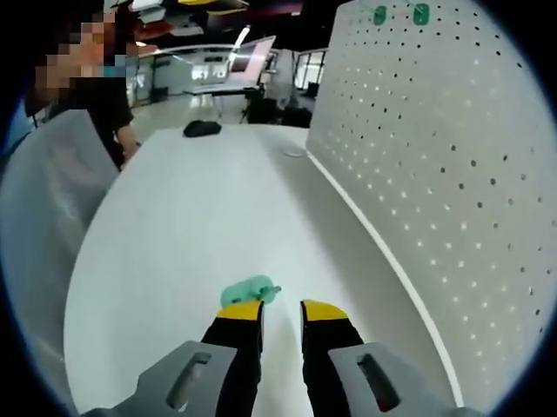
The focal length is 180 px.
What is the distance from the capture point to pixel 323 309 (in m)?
0.09

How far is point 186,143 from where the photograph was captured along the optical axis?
1.159 feet

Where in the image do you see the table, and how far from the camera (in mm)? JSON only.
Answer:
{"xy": [175, 226], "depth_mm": 183}

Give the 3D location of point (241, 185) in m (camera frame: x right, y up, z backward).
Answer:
(-0.059, 0.043, -0.261)

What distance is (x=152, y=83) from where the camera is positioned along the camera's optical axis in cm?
319.1

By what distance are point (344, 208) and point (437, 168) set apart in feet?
0.49

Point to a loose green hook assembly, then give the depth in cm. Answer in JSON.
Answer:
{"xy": [248, 291], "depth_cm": 14.3}

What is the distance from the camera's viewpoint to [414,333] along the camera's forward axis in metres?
0.12

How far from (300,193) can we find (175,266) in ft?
0.64

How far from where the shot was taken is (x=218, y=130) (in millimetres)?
412

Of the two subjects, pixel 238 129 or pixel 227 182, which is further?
pixel 238 129

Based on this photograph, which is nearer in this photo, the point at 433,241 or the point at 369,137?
the point at 433,241

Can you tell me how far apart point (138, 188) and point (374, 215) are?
34.4cm

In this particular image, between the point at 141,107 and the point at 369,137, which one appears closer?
the point at 369,137

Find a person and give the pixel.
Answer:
(97,96)

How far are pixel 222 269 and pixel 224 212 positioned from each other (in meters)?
0.08

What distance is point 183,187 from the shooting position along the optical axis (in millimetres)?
237

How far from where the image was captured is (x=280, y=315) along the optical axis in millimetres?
135

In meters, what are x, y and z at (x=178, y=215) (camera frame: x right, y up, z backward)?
(-0.122, -0.001, -0.195)

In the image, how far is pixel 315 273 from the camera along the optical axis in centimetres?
17.2
